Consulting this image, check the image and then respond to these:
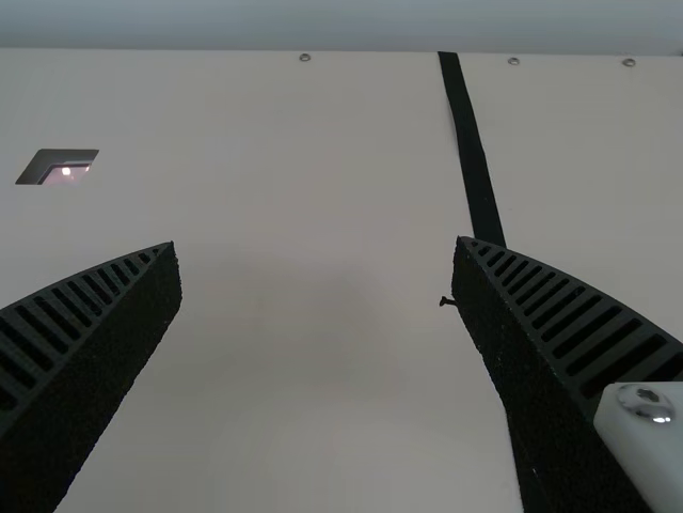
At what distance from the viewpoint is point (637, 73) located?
0.497m

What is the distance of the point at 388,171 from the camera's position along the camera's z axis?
396 mm

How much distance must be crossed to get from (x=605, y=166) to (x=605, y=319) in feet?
1.286

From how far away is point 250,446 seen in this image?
0.252 meters

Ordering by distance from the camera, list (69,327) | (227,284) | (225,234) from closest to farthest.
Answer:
1. (69,327)
2. (227,284)
3. (225,234)

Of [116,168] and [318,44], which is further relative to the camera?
[318,44]

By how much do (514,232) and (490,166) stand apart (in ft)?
0.271

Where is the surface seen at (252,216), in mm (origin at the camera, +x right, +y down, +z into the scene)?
(-78, -34, 363)

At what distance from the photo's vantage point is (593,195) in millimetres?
376

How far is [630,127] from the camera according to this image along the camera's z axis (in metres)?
0.434

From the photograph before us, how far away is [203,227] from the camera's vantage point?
35.6 cm

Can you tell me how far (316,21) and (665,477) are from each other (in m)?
0.598

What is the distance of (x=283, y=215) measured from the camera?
0.363 m

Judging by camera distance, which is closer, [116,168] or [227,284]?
[227,284]

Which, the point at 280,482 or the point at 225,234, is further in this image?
the point at 225,234

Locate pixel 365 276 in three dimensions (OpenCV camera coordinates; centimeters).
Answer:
(1.8, 1.6, 32.5)

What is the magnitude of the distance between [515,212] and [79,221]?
379 millimetres

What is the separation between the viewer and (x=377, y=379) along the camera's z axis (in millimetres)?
276

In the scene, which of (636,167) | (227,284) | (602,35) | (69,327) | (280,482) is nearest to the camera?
(69,327)

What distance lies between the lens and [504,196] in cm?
37.5

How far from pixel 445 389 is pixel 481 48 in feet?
1.588

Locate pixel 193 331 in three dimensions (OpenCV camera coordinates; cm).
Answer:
(-10.6, 5.4, 29.8)

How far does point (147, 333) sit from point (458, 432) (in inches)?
8.43
